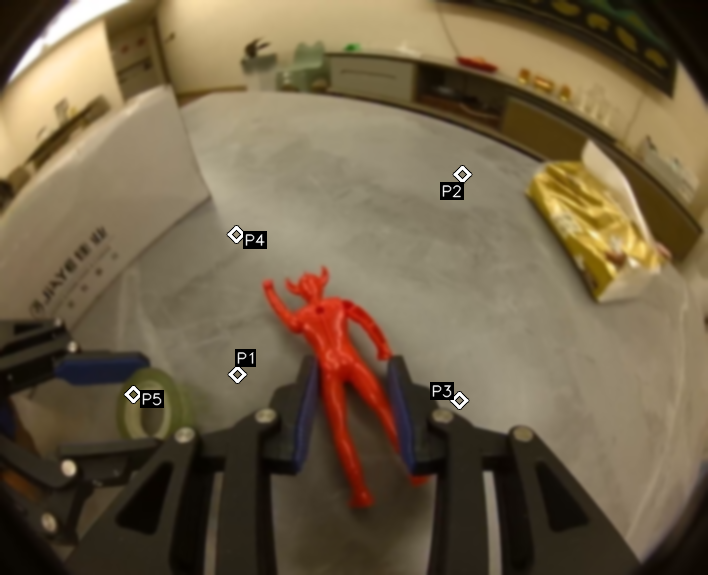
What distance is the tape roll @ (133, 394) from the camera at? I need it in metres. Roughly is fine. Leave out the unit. 0.10
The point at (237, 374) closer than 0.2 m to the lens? Yes
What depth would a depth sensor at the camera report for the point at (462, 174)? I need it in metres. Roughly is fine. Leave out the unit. 0.23
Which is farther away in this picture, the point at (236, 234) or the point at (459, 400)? point at (236, 234)
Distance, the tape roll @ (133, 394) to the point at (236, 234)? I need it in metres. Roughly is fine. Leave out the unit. 0.14
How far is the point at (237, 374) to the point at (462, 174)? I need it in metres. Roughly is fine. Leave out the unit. 0.25
